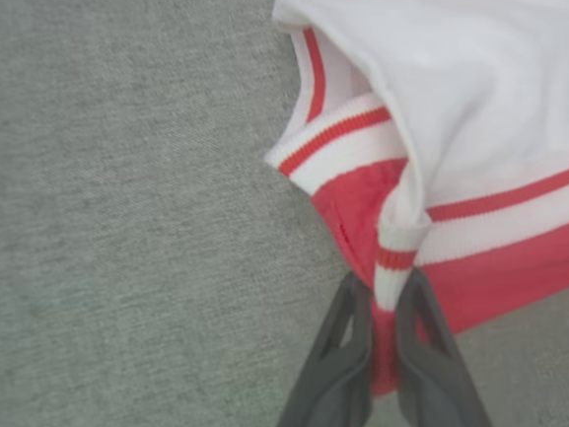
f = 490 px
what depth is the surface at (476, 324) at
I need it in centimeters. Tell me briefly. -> The camera is 14 centimetres from the surface at (476, 324).
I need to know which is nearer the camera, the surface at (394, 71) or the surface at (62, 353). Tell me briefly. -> That's the surface at (394, 71).
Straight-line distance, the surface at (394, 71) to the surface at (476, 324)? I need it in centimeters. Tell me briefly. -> 8 centimetres
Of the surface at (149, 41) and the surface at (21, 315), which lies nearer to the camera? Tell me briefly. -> Should be the surface at (21, 315).
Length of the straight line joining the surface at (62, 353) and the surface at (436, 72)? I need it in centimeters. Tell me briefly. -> Somewhere around 13 centimetres.
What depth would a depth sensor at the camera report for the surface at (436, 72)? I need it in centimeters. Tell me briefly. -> Somewhere near 12 centimetres.
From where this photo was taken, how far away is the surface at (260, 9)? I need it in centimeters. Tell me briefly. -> Roughly 18 centimetres.
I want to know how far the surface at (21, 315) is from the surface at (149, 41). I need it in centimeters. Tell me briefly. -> It's about 10 centimetres.
